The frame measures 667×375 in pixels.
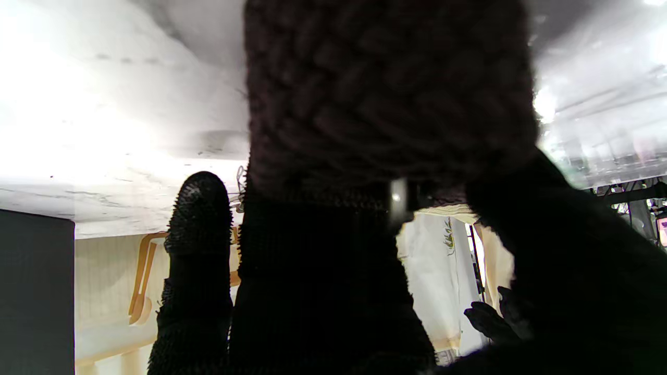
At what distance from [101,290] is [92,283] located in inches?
0.73

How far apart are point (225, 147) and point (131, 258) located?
0.52 metres

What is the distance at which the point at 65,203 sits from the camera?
17.3 centimetres

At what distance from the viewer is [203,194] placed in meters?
0.10

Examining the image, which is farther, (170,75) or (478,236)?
(478,236)

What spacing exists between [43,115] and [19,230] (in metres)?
0.16

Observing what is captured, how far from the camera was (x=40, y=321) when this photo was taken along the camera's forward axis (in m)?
0.19

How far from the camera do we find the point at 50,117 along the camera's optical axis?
76 mm

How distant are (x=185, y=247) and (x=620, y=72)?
157 mm

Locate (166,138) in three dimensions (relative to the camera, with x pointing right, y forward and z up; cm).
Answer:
(-5.6, 9.9, 1.8)

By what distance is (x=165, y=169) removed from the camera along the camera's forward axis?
132 millimetres

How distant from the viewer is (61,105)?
7.1 cm

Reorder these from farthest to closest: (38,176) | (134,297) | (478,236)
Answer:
(478,236) > (134,297) > (38,176)

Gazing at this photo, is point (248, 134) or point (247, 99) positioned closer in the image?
point (247, 99)

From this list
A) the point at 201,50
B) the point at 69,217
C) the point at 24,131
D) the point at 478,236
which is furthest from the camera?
the point at 478,236

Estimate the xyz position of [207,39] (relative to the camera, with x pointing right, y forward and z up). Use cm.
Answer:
(-2.3, 5.6, 3.0)

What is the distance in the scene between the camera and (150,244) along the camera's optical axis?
1.754 ft

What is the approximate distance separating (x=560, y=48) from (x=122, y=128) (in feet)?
0.42

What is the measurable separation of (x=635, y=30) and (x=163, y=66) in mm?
115

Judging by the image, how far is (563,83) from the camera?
9.6 cm

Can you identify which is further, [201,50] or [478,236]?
[478,236]

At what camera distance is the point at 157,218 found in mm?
281

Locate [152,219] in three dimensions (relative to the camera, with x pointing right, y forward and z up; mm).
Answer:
(-175, 286, -28)
